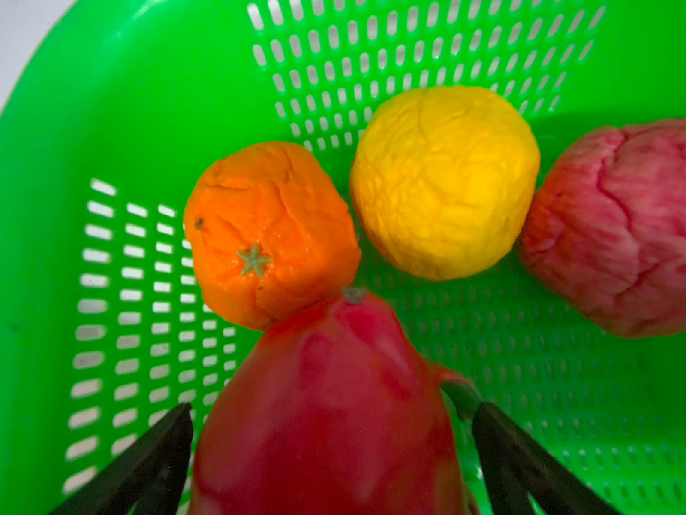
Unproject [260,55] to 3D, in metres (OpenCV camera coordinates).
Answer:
(-0.031, -0.072, 0.108)

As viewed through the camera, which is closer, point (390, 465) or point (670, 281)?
point (390, 465)

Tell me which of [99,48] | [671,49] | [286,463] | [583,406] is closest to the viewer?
[286,463]

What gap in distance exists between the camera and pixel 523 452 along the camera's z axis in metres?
0.074

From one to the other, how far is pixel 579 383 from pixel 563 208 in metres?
0.083

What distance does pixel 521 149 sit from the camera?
92 mm

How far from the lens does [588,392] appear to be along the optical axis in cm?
13.5

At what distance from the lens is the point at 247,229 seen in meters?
0.091

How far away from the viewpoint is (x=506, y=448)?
7.9 cm

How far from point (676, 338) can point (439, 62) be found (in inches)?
6.00

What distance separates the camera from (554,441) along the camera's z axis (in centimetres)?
13.3

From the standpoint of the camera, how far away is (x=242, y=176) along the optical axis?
94 mm

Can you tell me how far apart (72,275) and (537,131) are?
0.203 m

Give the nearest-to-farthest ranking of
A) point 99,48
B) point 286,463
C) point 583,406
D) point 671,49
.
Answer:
point 286,463 < point 99,48 < point 671,49 < point 583,406

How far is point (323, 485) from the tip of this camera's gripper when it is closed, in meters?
0.038

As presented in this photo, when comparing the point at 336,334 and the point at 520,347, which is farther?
the point at 520,347

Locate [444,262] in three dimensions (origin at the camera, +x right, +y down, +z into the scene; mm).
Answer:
(36, 2, 103)

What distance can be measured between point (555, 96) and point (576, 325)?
102 millimetres

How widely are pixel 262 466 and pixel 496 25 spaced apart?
15.0 cm

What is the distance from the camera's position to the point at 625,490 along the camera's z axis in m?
0.127

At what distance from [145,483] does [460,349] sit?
0.129 meters

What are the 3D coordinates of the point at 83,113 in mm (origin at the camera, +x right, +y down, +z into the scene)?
(-80, -42, 86)

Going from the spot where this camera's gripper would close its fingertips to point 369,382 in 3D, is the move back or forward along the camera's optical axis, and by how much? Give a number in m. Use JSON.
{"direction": "back", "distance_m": 0.028}

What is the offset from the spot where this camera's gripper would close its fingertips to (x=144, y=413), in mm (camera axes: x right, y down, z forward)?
(-64, 1, 2)

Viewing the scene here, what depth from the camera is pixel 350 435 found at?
0.062m

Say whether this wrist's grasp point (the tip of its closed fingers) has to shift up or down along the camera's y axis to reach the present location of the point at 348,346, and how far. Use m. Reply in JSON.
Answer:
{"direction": "up", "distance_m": 0.029}

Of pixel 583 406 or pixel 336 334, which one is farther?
pixel 583 406
